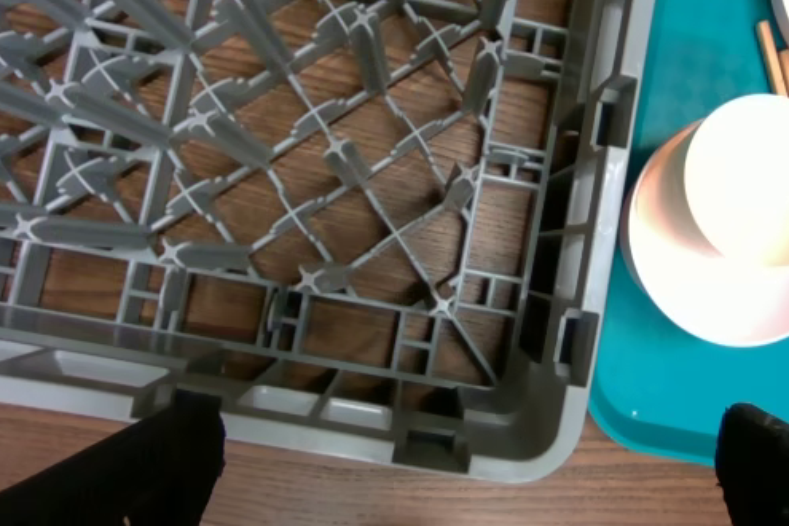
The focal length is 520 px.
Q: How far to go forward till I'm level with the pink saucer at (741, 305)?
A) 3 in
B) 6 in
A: B
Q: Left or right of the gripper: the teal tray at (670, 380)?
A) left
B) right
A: B
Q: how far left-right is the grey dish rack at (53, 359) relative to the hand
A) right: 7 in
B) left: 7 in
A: B
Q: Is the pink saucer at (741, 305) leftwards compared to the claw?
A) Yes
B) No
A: B
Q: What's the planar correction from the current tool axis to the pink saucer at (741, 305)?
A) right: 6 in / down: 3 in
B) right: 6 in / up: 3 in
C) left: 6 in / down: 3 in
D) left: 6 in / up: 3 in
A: A
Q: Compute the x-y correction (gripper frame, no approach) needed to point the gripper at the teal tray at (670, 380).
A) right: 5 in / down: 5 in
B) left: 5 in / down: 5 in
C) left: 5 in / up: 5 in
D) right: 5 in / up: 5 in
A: A
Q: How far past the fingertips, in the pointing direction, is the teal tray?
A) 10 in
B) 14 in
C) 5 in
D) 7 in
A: D
